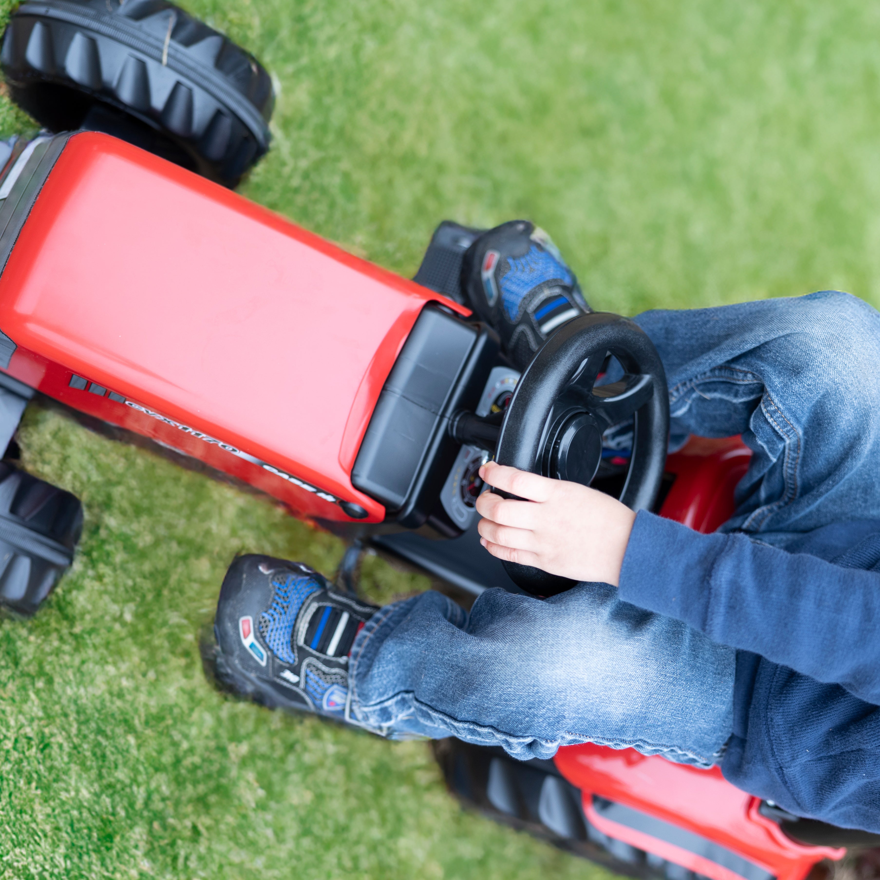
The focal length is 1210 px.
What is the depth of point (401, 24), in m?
1.016
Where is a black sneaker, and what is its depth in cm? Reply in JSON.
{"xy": [286, 637], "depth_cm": 86.0}
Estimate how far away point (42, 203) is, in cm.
73.8
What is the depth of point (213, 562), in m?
0.938
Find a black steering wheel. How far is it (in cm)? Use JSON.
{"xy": [582, 417], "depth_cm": 68.8}
